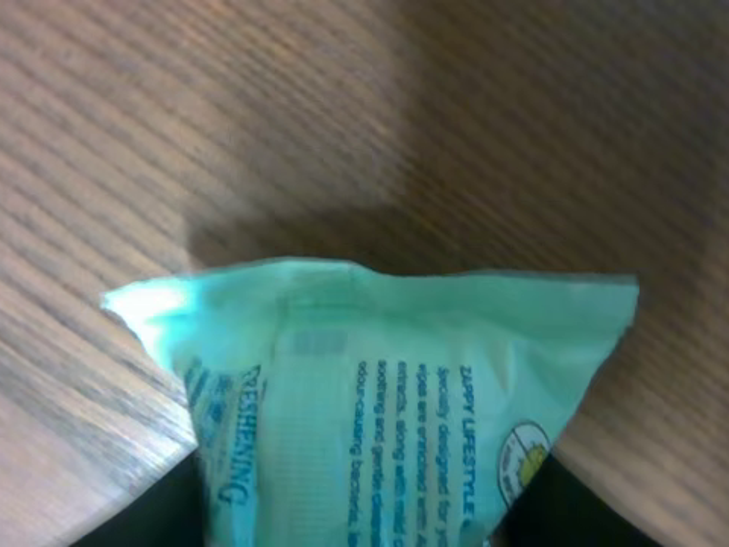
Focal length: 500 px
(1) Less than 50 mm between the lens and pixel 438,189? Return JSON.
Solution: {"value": false}
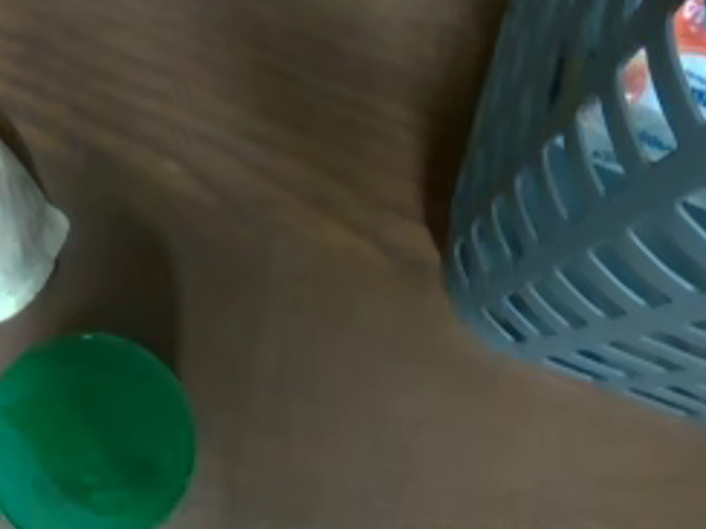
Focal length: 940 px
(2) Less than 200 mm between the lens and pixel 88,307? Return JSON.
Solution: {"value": false}
